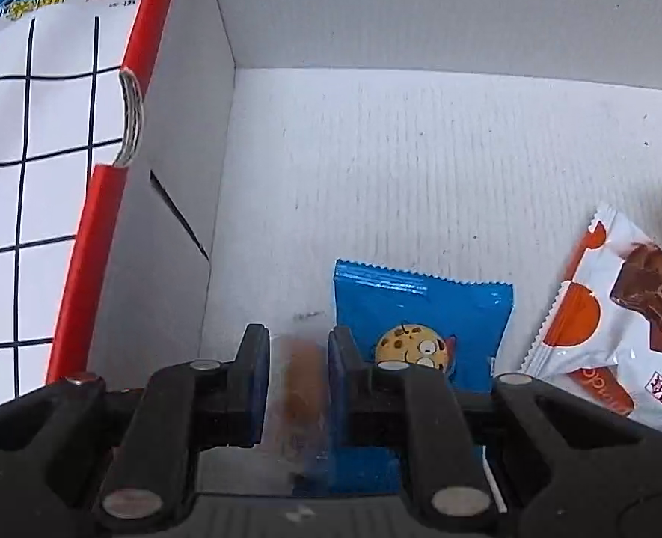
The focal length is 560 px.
Q1. What's the camera's distance to the surface at (633, 245), in mm?
A1. ~202 mm

Q2. Looking at this photo, what's the depth of the surface at (301, 230), in mm?
A2. ~232 mm

Q3. When you look at this photo, can you tell me which of the two, the surface at (304, 430) or the surface at (530, 419), is positioned farther away from the camera that took it?
A3. The surface at (304, 430)

